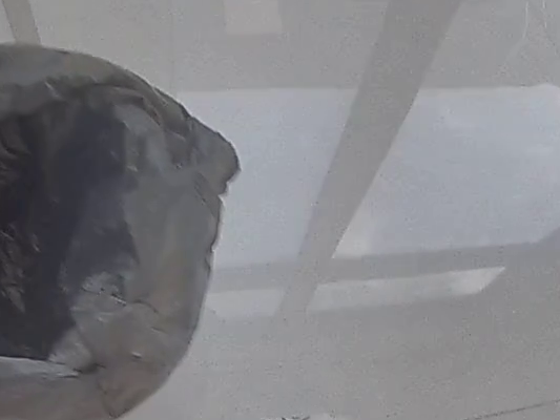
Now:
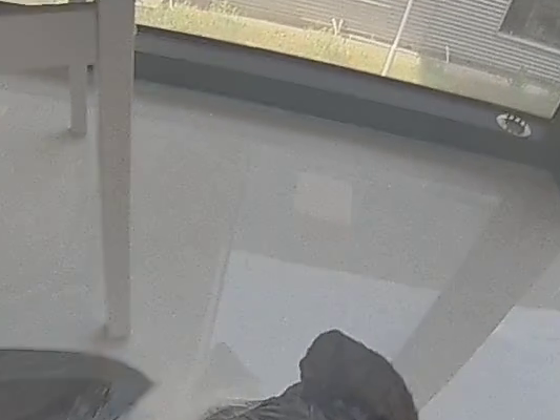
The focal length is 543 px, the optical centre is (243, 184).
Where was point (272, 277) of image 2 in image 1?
[189, 25]
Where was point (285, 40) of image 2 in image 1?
out of view
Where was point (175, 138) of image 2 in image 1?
out of view
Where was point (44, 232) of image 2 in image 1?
out of view
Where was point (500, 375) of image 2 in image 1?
[428, 70]
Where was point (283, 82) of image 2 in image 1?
out of view
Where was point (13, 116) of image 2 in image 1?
out of view
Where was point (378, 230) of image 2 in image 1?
out of view
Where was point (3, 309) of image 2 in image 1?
out of view
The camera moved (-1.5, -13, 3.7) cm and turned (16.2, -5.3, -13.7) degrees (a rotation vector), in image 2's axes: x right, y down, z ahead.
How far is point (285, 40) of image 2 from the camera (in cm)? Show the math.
Same point in image 1: out of view, so can't triangulate
Depth by eye: about 96.8 cm
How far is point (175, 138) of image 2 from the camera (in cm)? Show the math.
Same point in image 1: out of view, so can't triangulate
Depth by eye: about 86.4 cm
